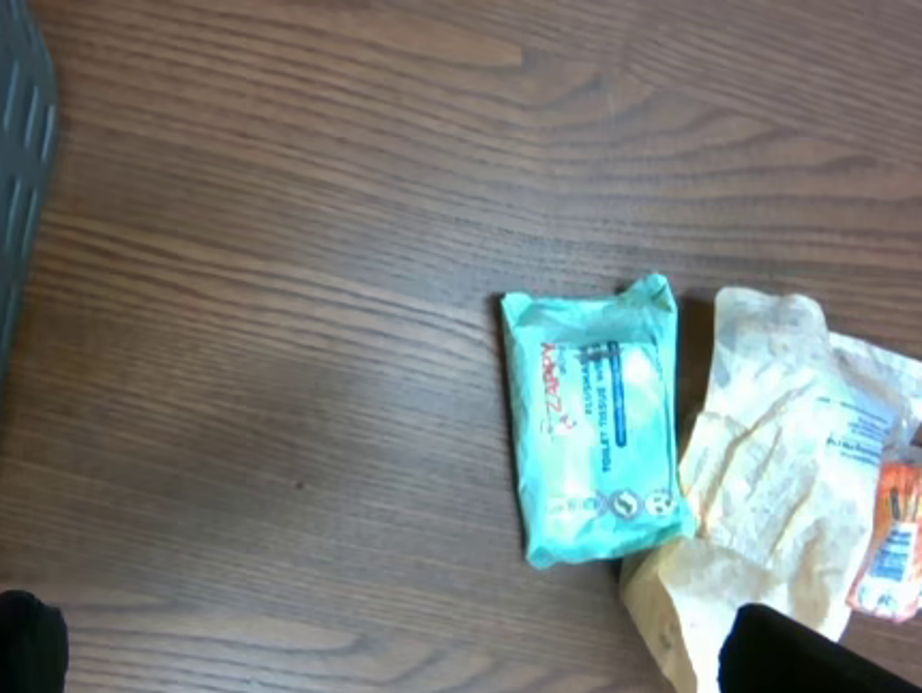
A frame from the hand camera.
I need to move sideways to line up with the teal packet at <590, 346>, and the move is 0.089 m to the right.
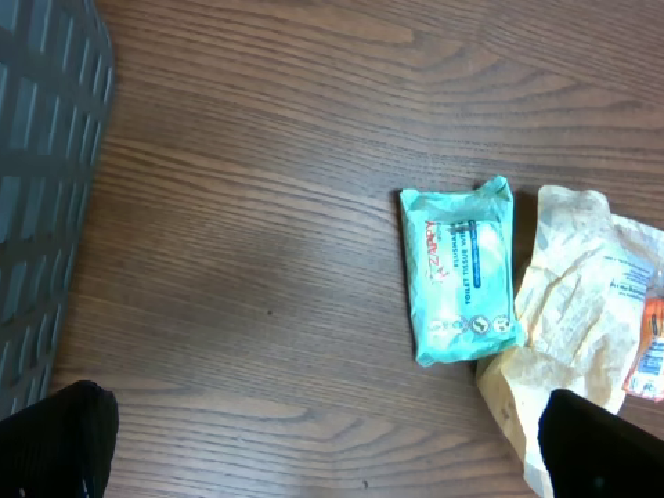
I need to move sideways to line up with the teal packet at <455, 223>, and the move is 0.089 m to the right.
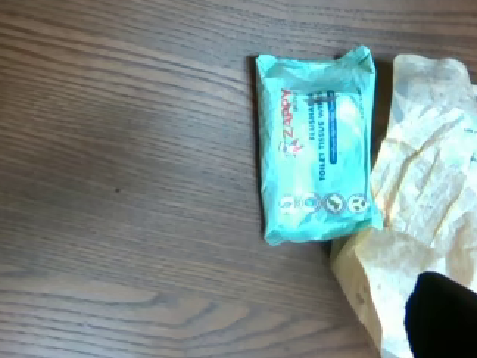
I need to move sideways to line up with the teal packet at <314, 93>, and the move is 0.088 m to the right.
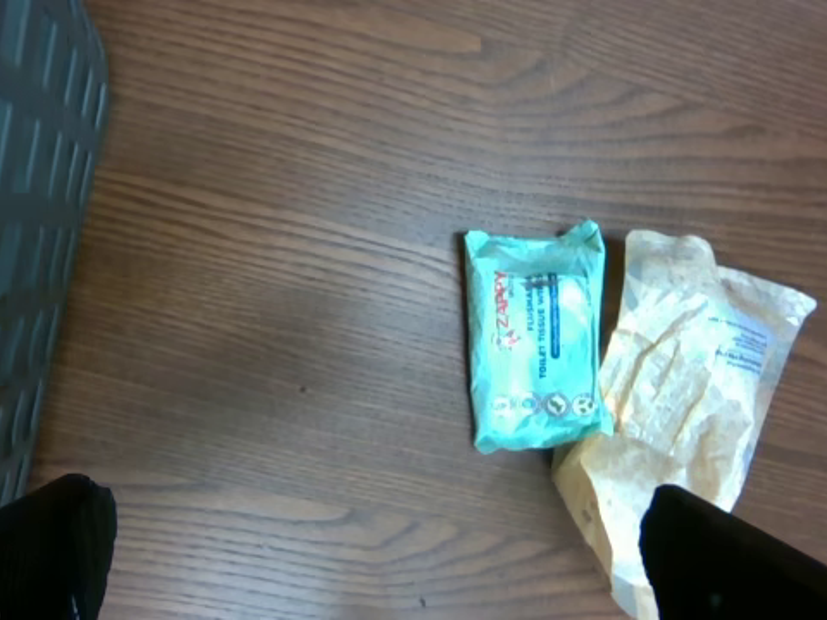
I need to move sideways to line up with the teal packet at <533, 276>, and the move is 0.087 m to the right.
